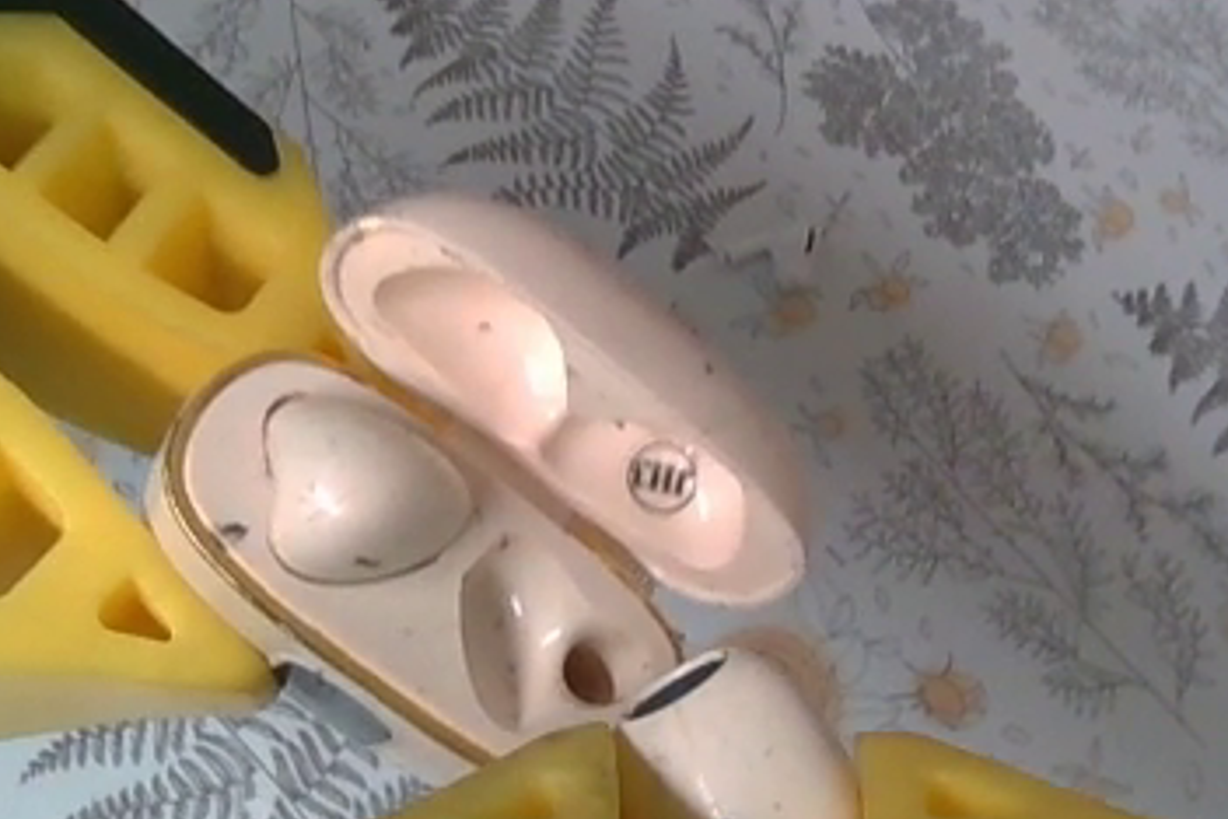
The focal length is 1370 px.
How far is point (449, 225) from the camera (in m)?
0.12
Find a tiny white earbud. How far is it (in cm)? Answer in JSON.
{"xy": [369, 502], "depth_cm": 11.7}
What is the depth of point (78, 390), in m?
0.15
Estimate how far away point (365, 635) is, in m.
0.12
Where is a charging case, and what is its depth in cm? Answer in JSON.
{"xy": [624, 467], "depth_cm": 13.6}
